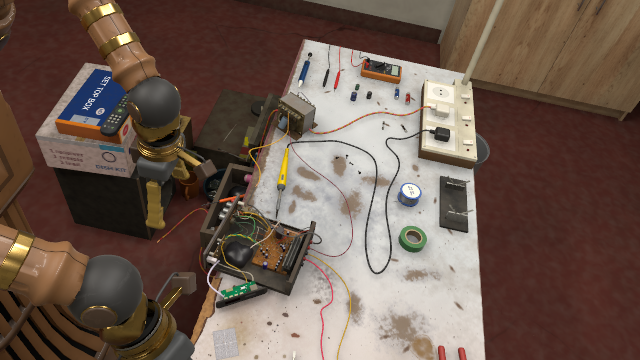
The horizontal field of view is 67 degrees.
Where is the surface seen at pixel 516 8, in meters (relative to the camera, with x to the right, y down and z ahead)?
(1.008, -0.880, 2.493)

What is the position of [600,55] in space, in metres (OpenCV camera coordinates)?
(1.498, -0.665, 2.595)

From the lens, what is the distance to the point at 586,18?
2.469 metres

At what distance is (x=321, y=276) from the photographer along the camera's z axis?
1.033m

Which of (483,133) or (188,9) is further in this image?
(188,9)

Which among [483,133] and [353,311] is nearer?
[353,311]

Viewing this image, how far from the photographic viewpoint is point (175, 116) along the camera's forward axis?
0.696 meters

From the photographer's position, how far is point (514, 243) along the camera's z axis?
7.033ft

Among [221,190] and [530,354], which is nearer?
[221,190]

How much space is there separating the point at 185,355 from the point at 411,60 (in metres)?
2.746

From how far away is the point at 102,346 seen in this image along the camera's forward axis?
55.04 inches

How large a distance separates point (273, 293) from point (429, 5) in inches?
100.14

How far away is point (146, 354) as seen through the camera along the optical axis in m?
0.518

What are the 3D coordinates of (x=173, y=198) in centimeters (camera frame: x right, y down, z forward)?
(-62.0, 7.8, 205.8)

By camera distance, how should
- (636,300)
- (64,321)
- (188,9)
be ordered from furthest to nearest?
(188,9) > (636,300) > (64,321)

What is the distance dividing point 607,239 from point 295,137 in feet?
5.618

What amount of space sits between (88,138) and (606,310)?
2053 mm

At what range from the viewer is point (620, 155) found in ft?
8.740

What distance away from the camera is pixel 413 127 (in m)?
1.407

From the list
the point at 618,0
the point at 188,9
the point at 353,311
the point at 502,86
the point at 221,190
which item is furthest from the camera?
the point at 188,9

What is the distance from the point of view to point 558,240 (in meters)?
2.190

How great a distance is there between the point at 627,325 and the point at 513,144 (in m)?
1.035

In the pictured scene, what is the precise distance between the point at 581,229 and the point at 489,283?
0.618 m
